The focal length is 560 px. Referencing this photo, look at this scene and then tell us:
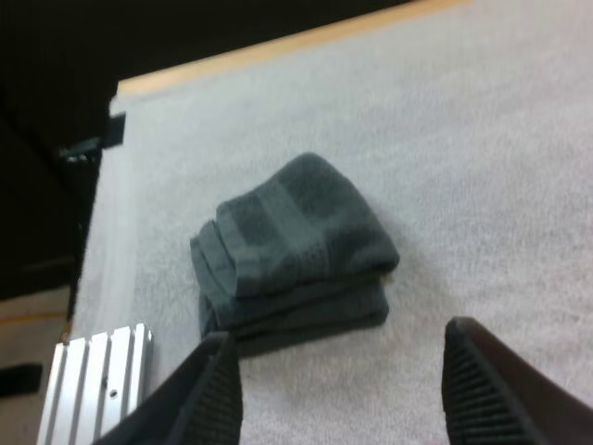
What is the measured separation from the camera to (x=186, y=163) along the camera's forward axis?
62.8cm

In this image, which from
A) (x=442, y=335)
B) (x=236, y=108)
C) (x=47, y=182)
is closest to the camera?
(x=442, y=335)

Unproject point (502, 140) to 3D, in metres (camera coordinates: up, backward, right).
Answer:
(0.089, -0.552, 0.189)

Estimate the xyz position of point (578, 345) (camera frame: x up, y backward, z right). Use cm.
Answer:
(-8.0, -40.1, 19.0)

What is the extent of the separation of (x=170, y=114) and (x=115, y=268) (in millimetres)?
236

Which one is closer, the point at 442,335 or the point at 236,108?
the point at 442,335

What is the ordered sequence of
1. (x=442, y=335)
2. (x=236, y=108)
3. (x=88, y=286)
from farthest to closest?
(x=236, y=108) > (x=88, y=286) > (x=442, y=335)

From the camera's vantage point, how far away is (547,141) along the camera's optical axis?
1.767 ft

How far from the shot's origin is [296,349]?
44.2cm

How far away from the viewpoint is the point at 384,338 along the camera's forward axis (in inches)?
17.13

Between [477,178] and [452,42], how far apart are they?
9.06 inches

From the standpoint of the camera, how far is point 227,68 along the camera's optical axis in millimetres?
742

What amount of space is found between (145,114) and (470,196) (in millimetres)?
417

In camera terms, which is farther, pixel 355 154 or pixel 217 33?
pixel 217 33

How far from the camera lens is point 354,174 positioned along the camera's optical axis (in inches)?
22.12

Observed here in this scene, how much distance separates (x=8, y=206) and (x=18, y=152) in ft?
0.580

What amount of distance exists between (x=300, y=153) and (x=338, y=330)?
227 millimetres

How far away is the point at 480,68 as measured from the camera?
24.90 inches

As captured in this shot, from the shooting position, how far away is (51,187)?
1.094 meters

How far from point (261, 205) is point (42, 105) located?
63.1cm

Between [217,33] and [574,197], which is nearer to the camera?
[574,197]

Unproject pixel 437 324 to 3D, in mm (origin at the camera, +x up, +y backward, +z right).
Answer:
(-71, -435, 99)

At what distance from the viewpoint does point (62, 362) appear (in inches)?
18.58
